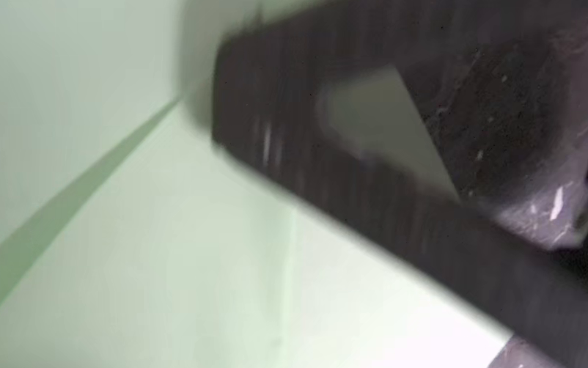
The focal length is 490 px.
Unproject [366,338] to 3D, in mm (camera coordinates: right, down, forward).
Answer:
(14, 29, 97)

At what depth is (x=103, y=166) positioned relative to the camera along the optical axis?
6.7 centimetres

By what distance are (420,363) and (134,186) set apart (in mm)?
72

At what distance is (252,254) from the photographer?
0.268ft

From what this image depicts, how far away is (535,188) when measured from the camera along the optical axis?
4.59 inches

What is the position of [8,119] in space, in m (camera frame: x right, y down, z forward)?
(-0.037, -0.008, 0.061)

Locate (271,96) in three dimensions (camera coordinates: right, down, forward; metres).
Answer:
(-0.003, -0.010, 0.066)

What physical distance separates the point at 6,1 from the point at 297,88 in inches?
1.45

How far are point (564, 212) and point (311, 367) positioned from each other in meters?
0.073

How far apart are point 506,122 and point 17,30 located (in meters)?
0.091

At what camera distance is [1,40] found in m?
0.060

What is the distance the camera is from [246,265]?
8.1 centimetres

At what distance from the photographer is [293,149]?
66 millimetres

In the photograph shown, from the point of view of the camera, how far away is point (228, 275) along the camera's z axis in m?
0.080

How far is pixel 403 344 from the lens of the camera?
10.3 cm

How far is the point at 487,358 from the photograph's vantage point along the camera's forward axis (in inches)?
4.68
